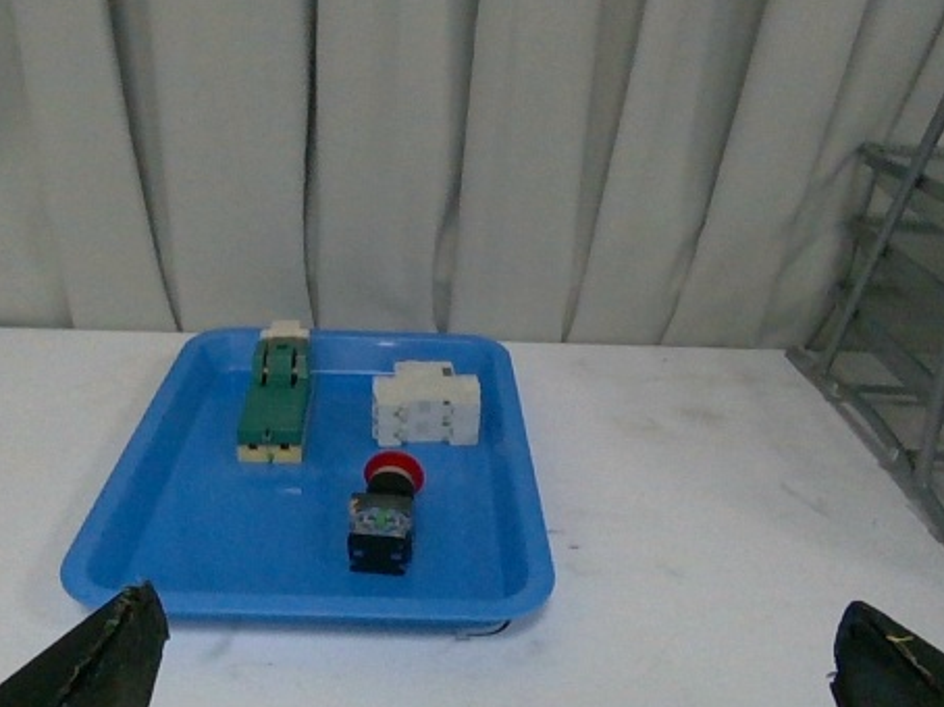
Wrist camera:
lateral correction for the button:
Left.
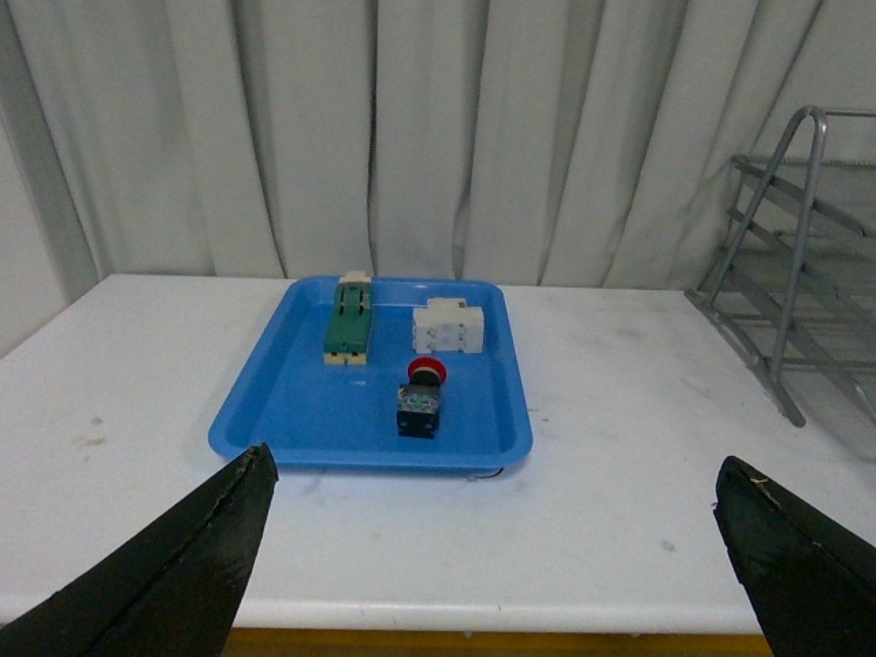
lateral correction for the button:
Left.
